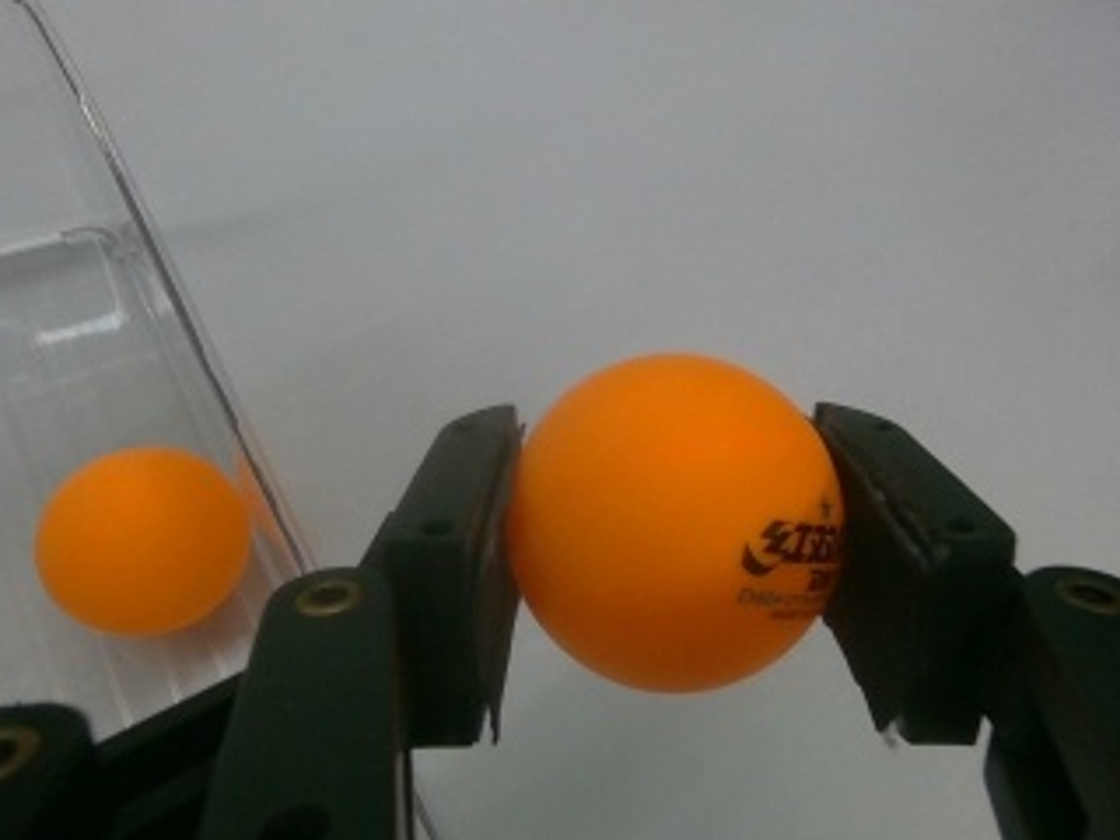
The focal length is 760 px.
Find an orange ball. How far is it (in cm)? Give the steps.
Location: (145, 533)
Edges: (141, 449), (141, 631)
Apparent span = 631 − 449 = 182 px
True span ≈ 3.7 cm
Depth = focal length × true span / apparent span = 760 × 3.7 / 182 = 15.5 cm
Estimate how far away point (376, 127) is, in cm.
26.7
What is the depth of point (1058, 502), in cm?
26.9
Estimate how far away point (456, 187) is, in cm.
26.5
